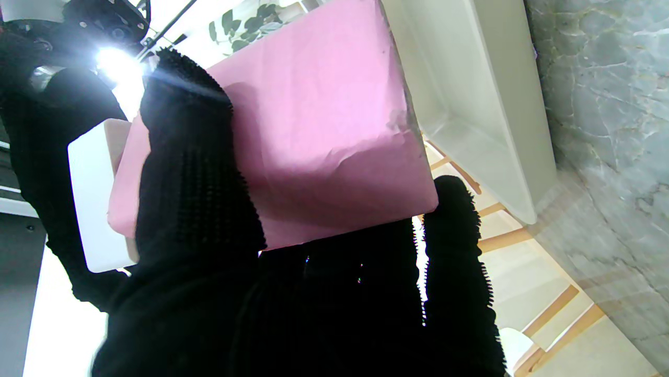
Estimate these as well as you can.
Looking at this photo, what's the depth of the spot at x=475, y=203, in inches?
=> 19
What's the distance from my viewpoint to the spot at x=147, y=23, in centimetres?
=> 22
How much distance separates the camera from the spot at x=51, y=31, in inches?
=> 8
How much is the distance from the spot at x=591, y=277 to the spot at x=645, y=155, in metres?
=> 0.23
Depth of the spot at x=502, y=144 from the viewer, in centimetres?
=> 30
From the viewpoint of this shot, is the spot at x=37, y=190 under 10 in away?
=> yes
